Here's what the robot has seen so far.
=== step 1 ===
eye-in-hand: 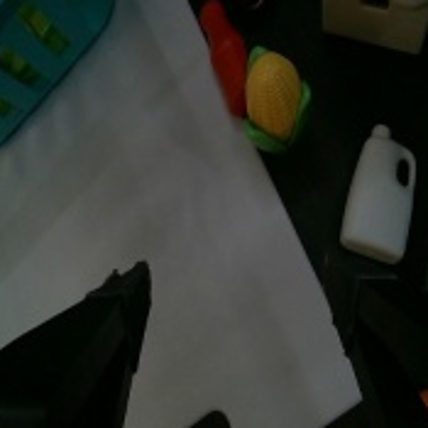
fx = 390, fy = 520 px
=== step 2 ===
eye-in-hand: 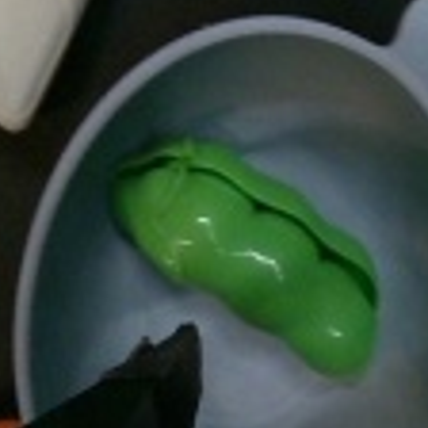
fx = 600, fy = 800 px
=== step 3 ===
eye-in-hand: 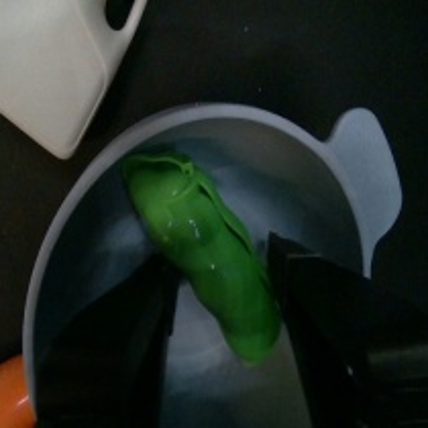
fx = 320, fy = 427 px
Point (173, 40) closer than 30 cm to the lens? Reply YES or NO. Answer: YES
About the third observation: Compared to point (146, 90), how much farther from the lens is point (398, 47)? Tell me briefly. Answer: 3.0 cm.
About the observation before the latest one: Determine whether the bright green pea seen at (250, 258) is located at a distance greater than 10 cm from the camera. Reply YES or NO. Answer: YES
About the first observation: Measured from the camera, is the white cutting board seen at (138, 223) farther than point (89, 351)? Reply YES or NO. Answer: YES
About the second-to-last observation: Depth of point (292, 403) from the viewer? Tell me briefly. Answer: I'd estimate 21.3 cm.
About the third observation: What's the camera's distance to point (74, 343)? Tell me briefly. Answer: The depth is 7.4 cm.
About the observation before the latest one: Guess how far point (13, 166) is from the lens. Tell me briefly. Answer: Around 19.1 cm.
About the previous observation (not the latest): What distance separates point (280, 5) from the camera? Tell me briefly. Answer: I'd estimate 19.4 cm.
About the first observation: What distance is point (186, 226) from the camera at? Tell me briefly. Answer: Looks like 32.7 cm.
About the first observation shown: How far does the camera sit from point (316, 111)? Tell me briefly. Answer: Close to 31.5 cm.
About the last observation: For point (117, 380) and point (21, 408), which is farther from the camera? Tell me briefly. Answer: Looks like point (21, 408).
